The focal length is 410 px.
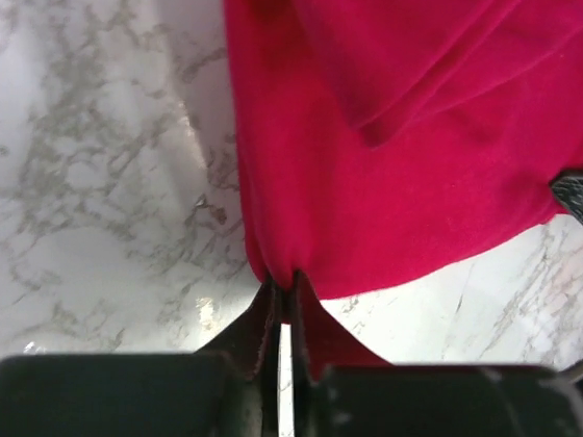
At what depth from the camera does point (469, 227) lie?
0.189 metres

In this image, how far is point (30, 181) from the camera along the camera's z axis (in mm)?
98

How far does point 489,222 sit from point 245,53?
0.144 metres

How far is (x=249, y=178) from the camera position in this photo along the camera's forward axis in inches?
4.94

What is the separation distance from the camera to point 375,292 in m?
0.188

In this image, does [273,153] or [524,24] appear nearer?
[273,153]

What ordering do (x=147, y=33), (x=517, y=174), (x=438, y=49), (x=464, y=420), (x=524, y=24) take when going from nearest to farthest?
(x=464, y=420)
(x=147, y=33)
(x=438, y=49)
(x=524, y=24)
(x=517, y=174)

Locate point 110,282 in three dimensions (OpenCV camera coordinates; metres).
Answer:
(-0.054, 0.019, 0.121)

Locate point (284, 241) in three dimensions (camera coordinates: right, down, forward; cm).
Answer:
(-0.2, 0.8, 13.7)

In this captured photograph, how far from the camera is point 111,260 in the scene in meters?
0.118

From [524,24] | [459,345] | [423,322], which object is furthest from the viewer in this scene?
[459,345]

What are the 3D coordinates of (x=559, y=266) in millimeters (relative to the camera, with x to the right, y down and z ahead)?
(188, 34, 282)

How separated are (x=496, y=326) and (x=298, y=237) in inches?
7.97

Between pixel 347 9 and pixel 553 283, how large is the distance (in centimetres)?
27.2

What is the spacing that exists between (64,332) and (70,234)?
0.109 feet

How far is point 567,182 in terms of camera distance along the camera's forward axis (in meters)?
0.199

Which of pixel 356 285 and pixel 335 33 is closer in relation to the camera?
pixel 335 33

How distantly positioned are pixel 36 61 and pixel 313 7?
0.066 m

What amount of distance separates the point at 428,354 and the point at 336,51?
0.648 feet

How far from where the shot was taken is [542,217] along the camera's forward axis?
0.215 m

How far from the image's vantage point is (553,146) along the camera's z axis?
0.194 metres

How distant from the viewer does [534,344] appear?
33.3cm

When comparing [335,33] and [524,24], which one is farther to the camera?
[524,24]
